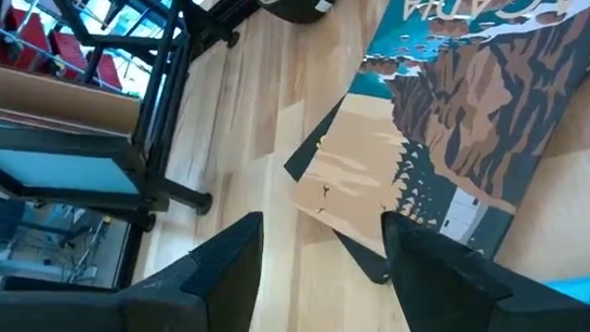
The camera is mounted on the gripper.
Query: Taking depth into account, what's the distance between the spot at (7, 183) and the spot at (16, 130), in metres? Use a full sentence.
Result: The real-world distance between the spot at (7, 183) and the spot at (16, 130) is approximately 0.116m.
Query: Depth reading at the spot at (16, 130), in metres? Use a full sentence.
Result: The picture puts the spot at (16, 130) at a depth of 0.316m.
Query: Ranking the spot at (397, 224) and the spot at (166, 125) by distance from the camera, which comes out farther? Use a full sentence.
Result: Checking the spot at (397, 224) against the spot at (166, 125), the farther from the camera turns out to be the spot at (166, 125).
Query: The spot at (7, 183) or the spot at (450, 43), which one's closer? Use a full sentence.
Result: Looking at the spot at (450, 43) and the spot at (7, 183), what sits nearer the lens is the spot at (450, 43).
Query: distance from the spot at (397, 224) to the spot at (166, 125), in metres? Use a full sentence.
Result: The distance from the spot at (397, 224) to the spot at (166, 125) is 0.430m.
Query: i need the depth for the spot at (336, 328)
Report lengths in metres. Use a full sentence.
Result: Along the camera's viewing axis, the spot at (336, 328) is 0.257m out.
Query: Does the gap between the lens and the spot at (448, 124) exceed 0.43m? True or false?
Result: false
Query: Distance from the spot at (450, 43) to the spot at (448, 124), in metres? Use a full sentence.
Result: The spot at (450, 43) lies at a distance from the spot at (448, 124) of about 0.068m.
